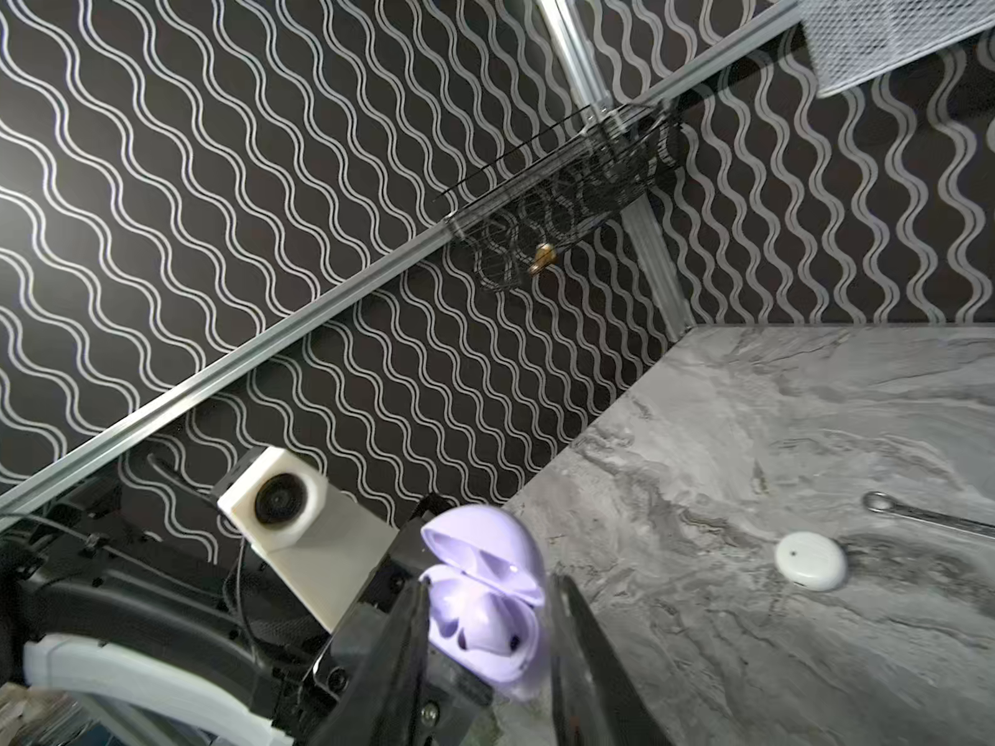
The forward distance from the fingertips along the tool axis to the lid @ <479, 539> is 2.8 cm.
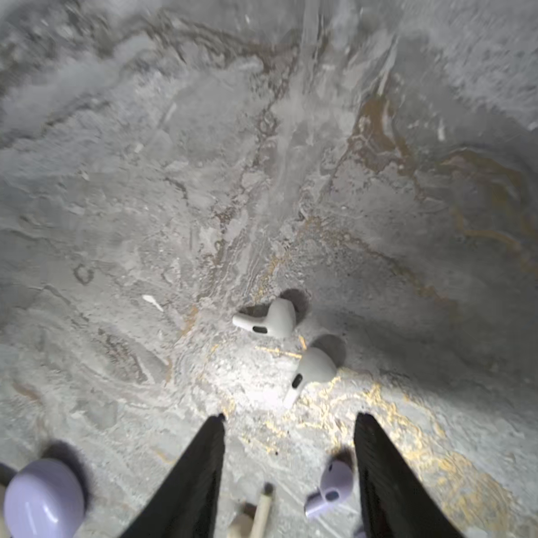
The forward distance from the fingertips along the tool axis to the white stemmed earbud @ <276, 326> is 4.4 cm.
